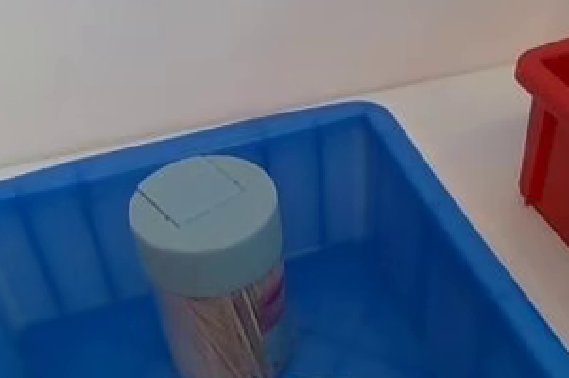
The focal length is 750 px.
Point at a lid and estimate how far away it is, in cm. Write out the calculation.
Location: (205, 212)
Edges: (138, 248), (276, 202)
Span in pixels = √((276 − 138)² + (248 − 202)²) = 145 px
True span ≈ 4.5 cm
Depth = focal length × true span / span in pixels = 750 × 4.5 / 145 = 23.3 cm
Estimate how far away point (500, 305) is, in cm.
21.7
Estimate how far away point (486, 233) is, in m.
0.345
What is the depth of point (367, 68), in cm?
42.7
